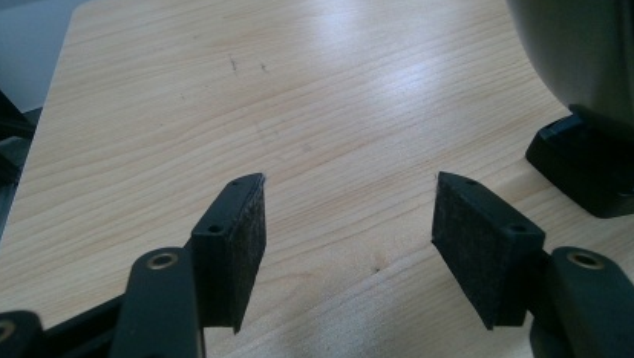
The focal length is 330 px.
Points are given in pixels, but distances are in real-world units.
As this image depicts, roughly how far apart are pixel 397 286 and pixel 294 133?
10.5cm

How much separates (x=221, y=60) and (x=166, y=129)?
3.33 inches

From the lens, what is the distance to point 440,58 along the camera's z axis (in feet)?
0.745

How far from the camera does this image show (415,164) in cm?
16.7

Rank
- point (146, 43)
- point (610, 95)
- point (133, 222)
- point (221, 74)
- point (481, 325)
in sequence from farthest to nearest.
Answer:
point (146, 43) > point (221, 74) > point (133, 222) > point (481, 325) > point (610, 95)

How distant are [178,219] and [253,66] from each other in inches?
5.55

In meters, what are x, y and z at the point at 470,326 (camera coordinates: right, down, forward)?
(0.053, 0.051, 0.115)

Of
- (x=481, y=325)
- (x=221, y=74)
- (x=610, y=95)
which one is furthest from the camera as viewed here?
(x=221, y=74)

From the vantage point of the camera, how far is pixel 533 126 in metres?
0.175

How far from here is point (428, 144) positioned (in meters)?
0.175

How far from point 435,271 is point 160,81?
9.39 inches

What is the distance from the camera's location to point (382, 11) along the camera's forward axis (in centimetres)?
28.7

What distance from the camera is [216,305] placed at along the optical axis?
7.3 centimetres

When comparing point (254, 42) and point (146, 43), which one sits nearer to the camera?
point (254, 42)

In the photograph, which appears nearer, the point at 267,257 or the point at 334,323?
the point at 334,323

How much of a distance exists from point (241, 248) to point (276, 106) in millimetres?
151

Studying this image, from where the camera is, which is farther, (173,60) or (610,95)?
(173,60)

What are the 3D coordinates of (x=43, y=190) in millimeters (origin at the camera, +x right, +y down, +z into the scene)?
(-158, 7, 189)

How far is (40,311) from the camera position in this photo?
0.139 metres

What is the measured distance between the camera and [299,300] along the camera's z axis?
128 millimetres

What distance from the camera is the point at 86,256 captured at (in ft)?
0.509

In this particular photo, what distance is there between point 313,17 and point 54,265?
0.264 metres

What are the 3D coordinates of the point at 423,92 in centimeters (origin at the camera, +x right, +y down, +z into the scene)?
(6.6, -5.4, 20.5)
